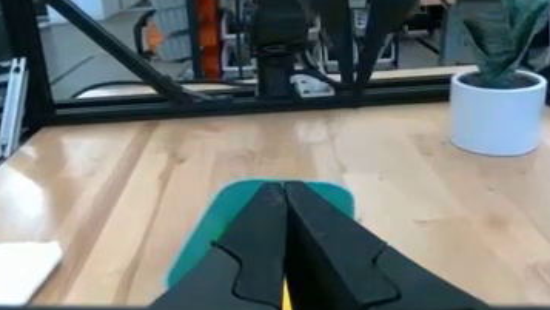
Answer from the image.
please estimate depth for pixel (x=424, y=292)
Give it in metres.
0.063 meters.
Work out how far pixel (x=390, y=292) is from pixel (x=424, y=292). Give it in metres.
0.004 meters.
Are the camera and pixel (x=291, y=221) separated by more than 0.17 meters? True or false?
False.
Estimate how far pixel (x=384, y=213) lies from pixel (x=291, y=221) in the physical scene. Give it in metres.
0.394 meters.
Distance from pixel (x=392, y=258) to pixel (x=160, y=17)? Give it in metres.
2.821 meters.
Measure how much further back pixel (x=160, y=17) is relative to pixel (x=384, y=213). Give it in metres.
2.235 meters.
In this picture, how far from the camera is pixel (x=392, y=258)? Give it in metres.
0.073 meters.
